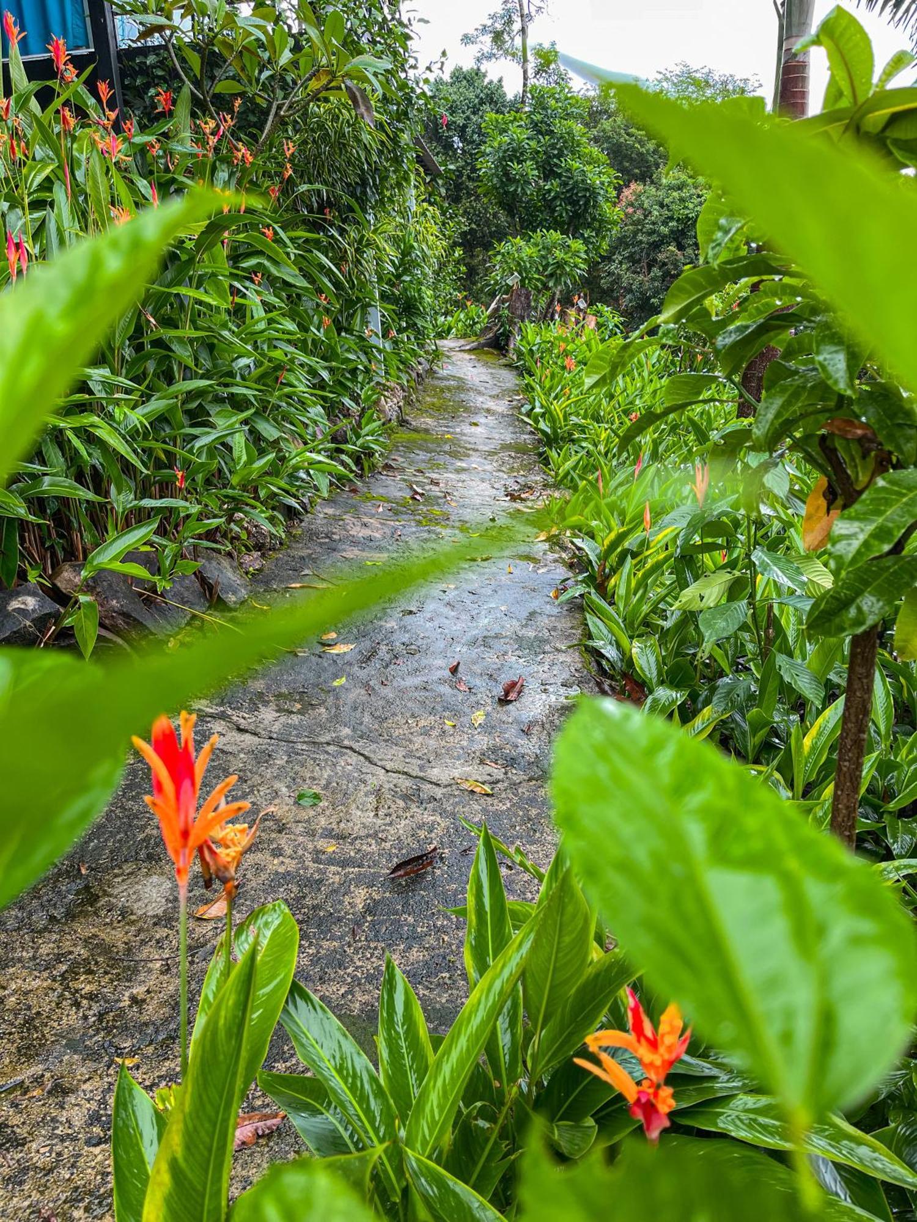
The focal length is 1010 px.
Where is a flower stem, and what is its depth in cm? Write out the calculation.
Pixel: (183, 974)
Edge pixels: (181, 883), (183, 1079)
Size in the image = √((183 − 181)² + (1079 − 883)²) = 196 px
Physical size ≈ 8.8 cm
Depth = focal length × physical size / size in the image = 1010 × 8.8 / 196 = 45.3 cm
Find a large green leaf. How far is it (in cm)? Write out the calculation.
Pixel: (486, 951)
Edge pixels: (482, 823), (508, 1087)
Size in the image = √((508 − 482)² + (1087 − 823)²) = 265 px
Physical size ≈ 19.4 cm
Depth = focal length × physical size / size in the image = 1010 × 19.4 / 265 = 73.9 cm
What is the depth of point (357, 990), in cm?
93.7
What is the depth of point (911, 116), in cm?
50.1
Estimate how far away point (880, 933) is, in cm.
23.9
